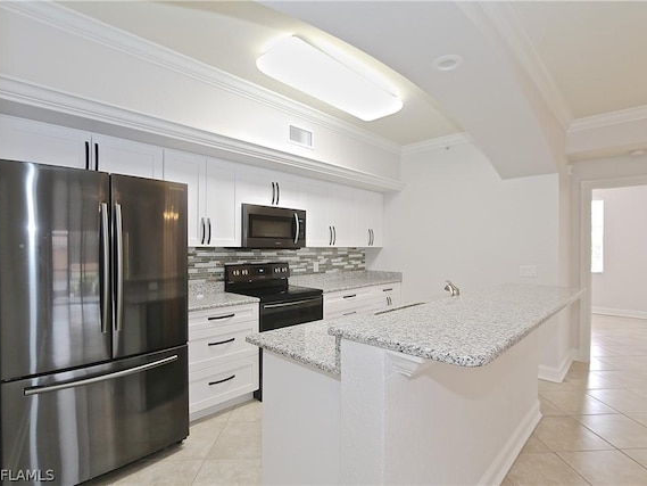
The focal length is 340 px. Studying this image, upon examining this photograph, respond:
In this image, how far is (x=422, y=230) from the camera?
434cm

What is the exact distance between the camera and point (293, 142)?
10.7 feet

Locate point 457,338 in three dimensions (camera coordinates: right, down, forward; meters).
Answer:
(0.40, 0.28, 1.00)

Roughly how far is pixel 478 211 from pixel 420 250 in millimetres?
855

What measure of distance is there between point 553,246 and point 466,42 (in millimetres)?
2513

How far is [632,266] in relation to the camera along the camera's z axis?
240 inches

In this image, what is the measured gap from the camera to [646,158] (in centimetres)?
347

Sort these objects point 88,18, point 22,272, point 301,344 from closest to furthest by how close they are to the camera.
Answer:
point 301,344 < point 22,272 < point 88,18

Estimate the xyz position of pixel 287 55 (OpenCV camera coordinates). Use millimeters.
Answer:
(-233, -1226, 2257)

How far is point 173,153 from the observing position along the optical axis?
106 inches

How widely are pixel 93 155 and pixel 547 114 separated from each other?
352 cm

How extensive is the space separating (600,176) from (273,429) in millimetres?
4299

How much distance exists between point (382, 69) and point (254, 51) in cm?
91

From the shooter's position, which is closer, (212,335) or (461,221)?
(212,335)

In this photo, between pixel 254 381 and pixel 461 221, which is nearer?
pixel 254 381

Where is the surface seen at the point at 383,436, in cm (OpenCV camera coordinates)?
(19, 60, 105)

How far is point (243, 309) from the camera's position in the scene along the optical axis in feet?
9.37

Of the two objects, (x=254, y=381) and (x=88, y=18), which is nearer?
(x=88, y=18)

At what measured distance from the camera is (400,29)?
1.66 meters

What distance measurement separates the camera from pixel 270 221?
330 centimetres

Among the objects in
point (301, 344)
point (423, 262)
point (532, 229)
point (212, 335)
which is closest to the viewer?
point (301, 344)

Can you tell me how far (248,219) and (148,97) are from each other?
119 centimetres

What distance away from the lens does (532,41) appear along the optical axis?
83.7 inches
